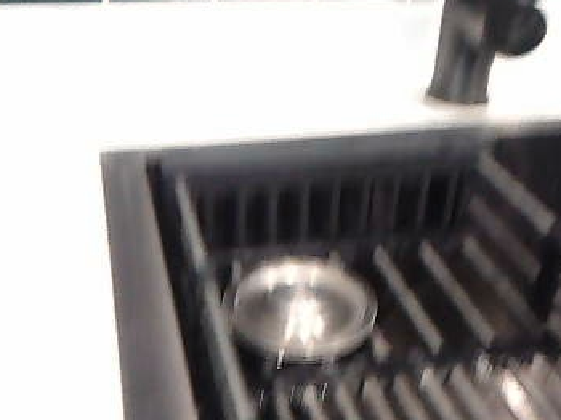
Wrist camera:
What's the z-distance of the shiny drain cover at pixel (302, 308) from the camera? Give it in centimeters.
=> 39.3 cm
distance from camera to point (454, 137)? Give it in centimeters.
=> 46.4 cm
Next, the distance between the shiny drain cover at pixel (302, 308) and point (169, 191). Give it in centimeters.
=> 10.2 cm
Guess how far point (207, 355) is from the lens. Give it in centimeters.
=> 31.3 cm
If I'm looking through this camera, how far away is point (556, 351)? Give it in centimeters.
=> 38.8 cm
